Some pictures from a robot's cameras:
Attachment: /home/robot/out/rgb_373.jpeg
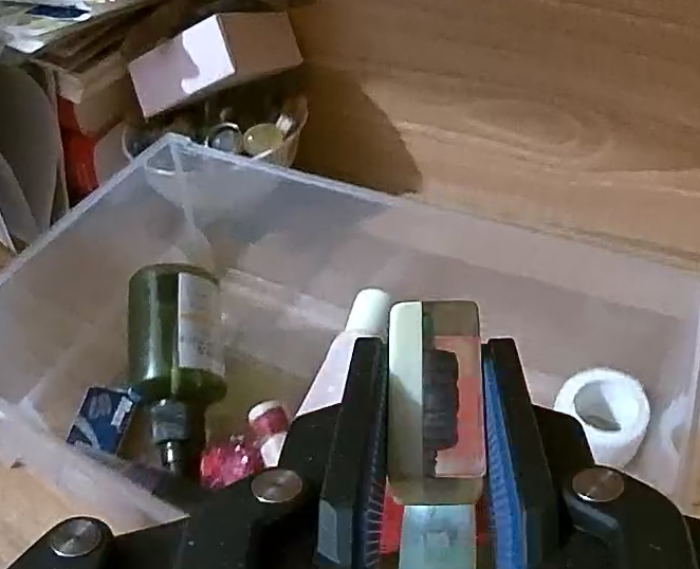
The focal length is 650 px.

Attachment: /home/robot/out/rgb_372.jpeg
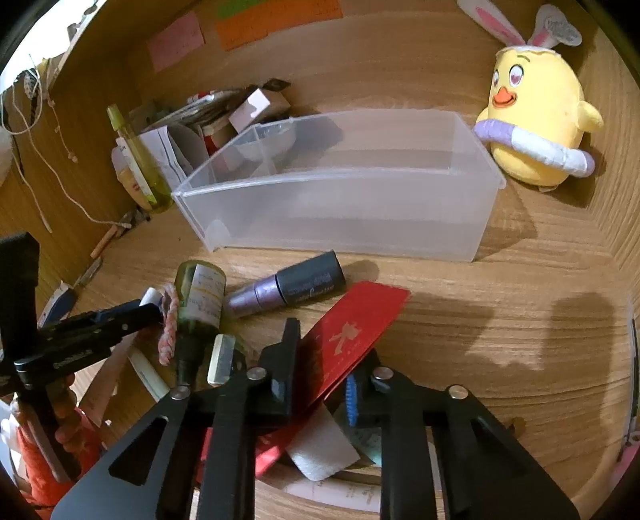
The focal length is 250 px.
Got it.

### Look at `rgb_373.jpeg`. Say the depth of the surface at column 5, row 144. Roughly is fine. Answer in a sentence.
The camera is 33 cm from the surface at column 5, row 144.

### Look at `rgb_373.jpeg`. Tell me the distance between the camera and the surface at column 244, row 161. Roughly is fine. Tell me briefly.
Looks like 29 cm.

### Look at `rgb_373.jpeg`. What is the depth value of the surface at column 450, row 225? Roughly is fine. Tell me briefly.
I'd say 26 cm.

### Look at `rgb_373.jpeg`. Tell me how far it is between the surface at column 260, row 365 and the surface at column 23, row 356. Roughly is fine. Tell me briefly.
Roughly 11 cm.

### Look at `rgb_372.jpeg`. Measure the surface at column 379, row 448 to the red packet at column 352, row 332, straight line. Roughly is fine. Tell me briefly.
6 cm or so.

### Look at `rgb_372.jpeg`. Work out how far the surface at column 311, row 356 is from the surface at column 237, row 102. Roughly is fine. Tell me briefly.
They're about 35 cm apart.

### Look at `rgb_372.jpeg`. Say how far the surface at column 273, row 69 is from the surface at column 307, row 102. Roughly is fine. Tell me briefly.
Around 8 cm, point to point.

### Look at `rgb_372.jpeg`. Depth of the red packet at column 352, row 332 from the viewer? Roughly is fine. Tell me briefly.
Approximately 10 cm.

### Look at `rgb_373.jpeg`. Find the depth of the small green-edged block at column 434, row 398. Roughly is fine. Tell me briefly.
Approximately 11 cm.

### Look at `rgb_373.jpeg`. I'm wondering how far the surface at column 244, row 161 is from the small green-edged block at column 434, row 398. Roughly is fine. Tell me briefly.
Just about 21 cm.

